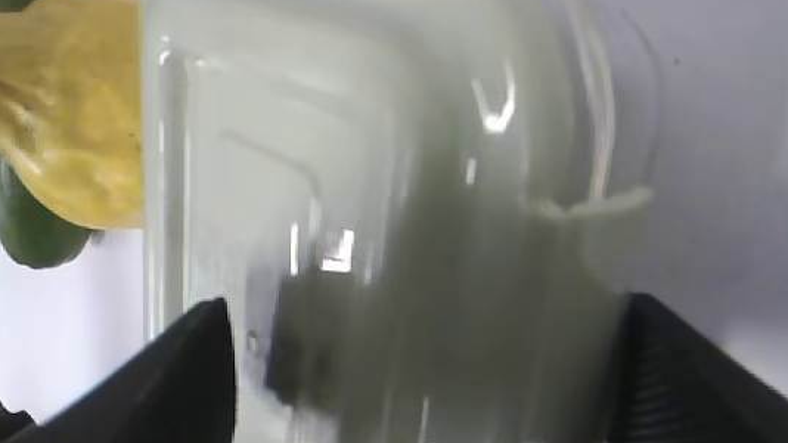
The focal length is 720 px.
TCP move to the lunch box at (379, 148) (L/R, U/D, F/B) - 0.01m to the left, 0.04m up and 0.01m back
